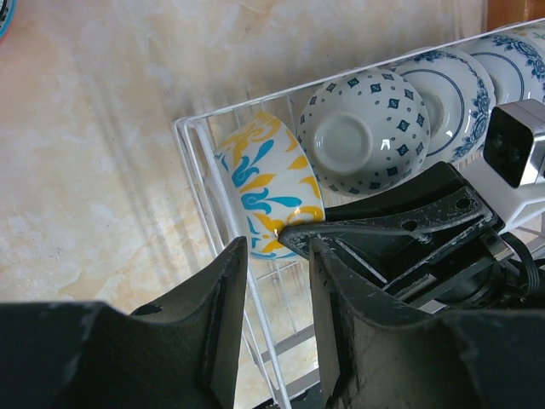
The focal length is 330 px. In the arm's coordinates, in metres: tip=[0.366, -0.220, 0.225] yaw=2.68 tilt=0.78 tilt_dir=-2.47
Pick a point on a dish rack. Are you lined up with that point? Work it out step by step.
Dish rack: at (213, 127)
Going straight down, the gripper lands at: (237, 216)
Gap right in the image ≈ 0.011 m (measured in the arm's xy plane; from this camera angle, the point appears left of the landing spot)
Gap up in the image ≈ 0.063 m
Image right, in the arm's axes = (cos(yaw), sin(yaw)) = (cos(2.68), sin(2.68)) = (-0.895, 0.445)
Image up, in the arm's axes = (-sin(yaw), cos(yaw)) = (-0.445, -0.895)
Move = gap right × image right + gap up × image up = 0.011 × (-0.895, 0.445) + 0.063 × (-0.445, -0.895) = (-0.038, -0.051) m
New position = tip + move = (0.366, -0.220) + (-0.038, -0.051) = (0.328, -0.271) m
Length of the move = √((-0.038)² + (-0.051)²) = 0.064 m
Lined up (within 0.02 m)? 0.064 ≥ 0.02, so no
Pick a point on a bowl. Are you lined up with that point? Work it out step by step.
Bowl: at (266, 170)
Going straight down, the gripper lands at: (237, 216)
Gap right in the image ≈ 0.016 m
Gap up in the image ≈ 0.029 m
Image right, in the arm's axes = (cos(yaw), sin(yaw)) = (cos(2.68), sin(2.68)) = (-0.895, 0.445)
Image up, in the arm's axes = (-sin(yaw), cos(yaw)) = (-0.445, -0.895)
Move = gap right × image right + gap up × image up = 0.016 × (-0.895, 0.445) + 0.029 × (-0.445, -0.895) = (-0.027, -0.019) m
New position = tip + move = (0.366, -0.220) + (-0.027, -0.019) = (0.339, -0.239) m
Length of the move = √((-0.027)² + (-0.019)²) = 0.033 m
Lined up (within 0.02 m)? 0.033 ≥ 0.02, so no
